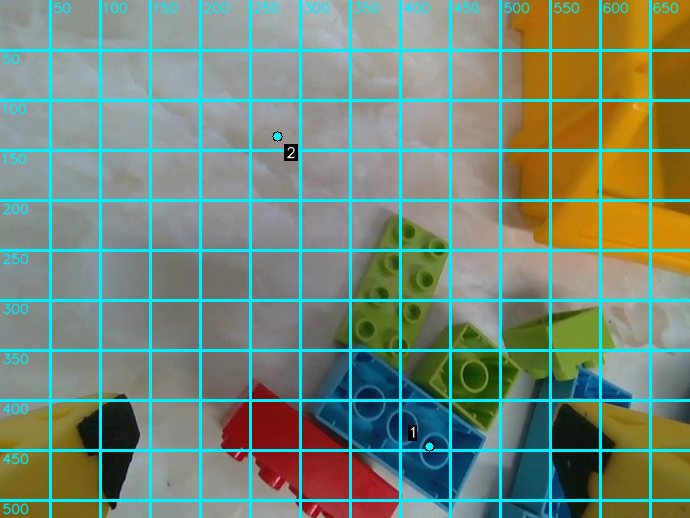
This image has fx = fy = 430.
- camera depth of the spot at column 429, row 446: 6.6 inches
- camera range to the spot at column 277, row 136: 7.8 inches
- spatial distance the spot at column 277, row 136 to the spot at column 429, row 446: 5.9 inches
